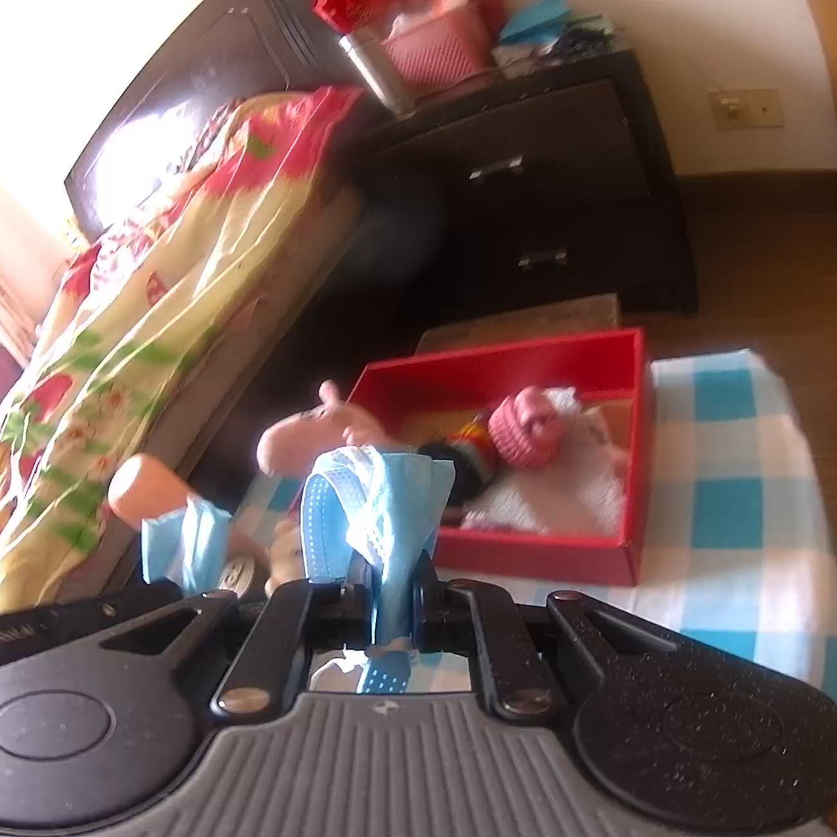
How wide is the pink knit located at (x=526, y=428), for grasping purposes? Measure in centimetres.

5.1 cm

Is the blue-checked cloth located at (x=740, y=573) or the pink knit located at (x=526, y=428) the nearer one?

the blue-checked cloth

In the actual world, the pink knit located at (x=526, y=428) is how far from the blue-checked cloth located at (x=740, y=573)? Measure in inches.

7.4 in

